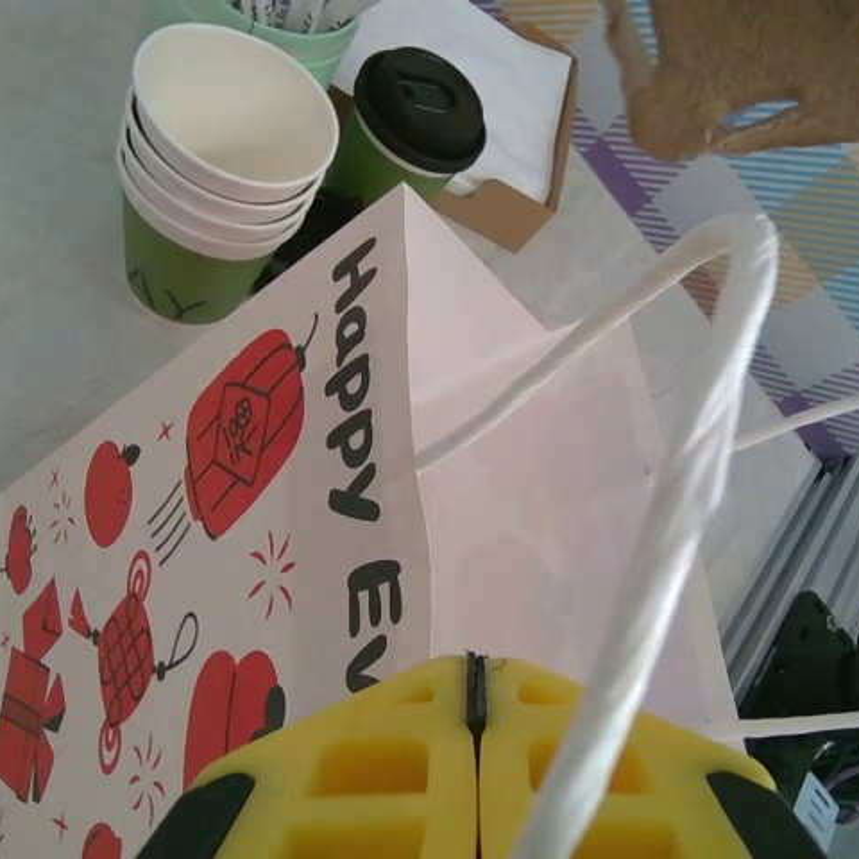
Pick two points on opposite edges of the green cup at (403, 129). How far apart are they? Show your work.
True size ≈ 8.3 cm
Endpoints: (351, 113), (481, 153)
Apparent size = √((481 - 351)² + (153 - 113)²) = 136 px
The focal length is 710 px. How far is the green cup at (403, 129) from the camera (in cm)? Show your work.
Depth = focal length × true size / apparent size = 710 × 8.3 / 136 = 43.3 cm
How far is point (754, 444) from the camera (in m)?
0.663
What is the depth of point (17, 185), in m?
0.403
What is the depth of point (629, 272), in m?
0.665
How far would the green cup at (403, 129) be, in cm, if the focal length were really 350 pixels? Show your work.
Depth = focal length × true size / apparent size = 350 × 8.3 / 136 = 21.4 cm
